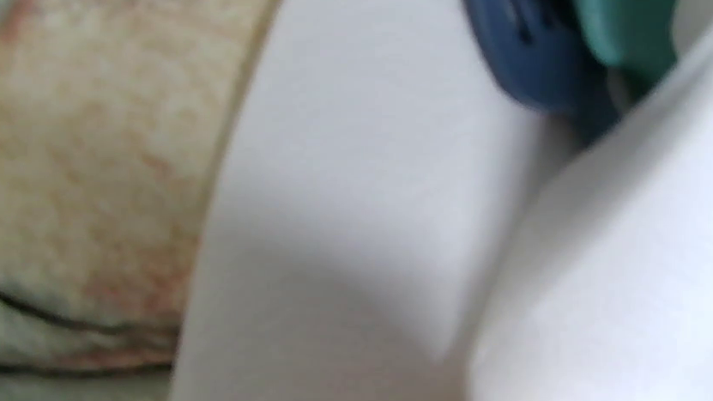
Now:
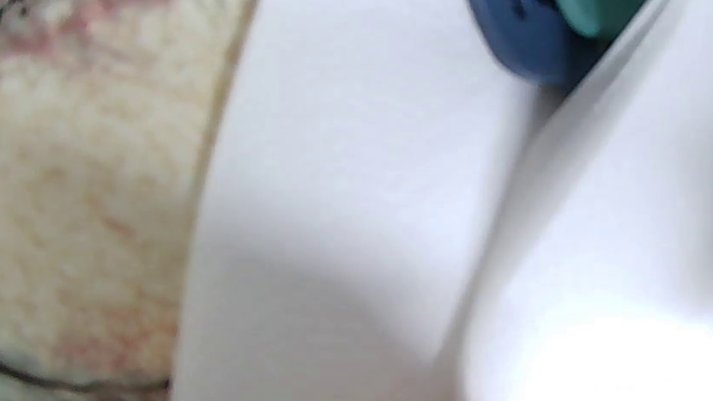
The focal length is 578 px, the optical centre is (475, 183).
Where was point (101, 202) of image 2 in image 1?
[141, 137]
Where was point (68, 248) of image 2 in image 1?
[104, 184]
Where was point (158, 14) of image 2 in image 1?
out of view
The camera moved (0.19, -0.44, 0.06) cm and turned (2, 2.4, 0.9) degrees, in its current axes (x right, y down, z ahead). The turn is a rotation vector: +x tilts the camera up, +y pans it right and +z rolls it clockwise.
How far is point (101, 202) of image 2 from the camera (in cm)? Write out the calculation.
In image 1: (141, 137)
Lens distortion: too large to triangulate
Estimated depth ≈ 5.1 cm
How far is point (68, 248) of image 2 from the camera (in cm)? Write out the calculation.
In image 1: (104, 184)
Lens distortion: too large to triangulate
Estimated depth ≈ 4.8 cm
